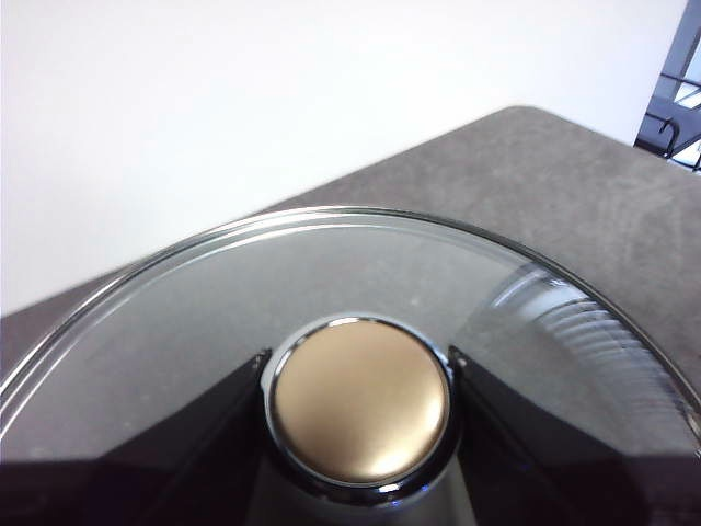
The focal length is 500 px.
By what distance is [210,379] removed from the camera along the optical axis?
16.6 cm

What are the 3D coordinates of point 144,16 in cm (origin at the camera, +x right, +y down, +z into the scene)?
(-22.5, -25.8, 52.4)

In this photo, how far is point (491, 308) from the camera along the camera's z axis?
179 millimetres

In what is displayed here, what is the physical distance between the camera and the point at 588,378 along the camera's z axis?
0.524ft

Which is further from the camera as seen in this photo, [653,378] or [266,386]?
[653,378]

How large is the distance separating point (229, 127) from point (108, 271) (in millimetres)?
247

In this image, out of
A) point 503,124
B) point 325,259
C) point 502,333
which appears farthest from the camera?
point 503,124

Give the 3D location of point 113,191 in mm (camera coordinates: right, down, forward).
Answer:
(-296, -87, 604)

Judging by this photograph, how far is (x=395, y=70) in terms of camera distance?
0.788 metres

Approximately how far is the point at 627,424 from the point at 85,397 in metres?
0.166

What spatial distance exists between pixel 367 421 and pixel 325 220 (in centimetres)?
12.1

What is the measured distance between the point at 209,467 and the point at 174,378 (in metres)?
0.088

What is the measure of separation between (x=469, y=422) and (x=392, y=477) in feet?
0.081

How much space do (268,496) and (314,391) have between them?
2.2 centimetres

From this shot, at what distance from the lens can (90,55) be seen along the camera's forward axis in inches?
20.14

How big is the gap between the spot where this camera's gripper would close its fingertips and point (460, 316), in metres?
0.059

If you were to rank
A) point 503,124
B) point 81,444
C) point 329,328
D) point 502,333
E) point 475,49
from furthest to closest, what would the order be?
point 503,124 > point 475,49 > point 502,333 > point 81,444 > point 329,328

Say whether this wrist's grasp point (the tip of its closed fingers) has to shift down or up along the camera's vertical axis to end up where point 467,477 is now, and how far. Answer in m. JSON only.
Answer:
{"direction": "down", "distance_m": 0.020}

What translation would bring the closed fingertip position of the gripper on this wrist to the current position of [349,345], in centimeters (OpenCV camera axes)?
(-0.2, -0.9, -2.8)

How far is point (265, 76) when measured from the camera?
651mm

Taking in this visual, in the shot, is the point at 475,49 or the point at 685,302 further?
the point at 475,49

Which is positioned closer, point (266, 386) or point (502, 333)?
point (266, 386)

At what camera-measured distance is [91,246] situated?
0.623m

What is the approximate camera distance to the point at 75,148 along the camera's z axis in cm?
55.0

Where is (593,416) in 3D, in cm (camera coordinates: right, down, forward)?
(7.1, 4.7, 15.2)

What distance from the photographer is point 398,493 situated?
0.280 ft

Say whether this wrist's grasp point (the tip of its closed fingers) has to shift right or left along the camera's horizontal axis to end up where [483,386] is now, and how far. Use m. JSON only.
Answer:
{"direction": "right", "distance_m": 0.026}
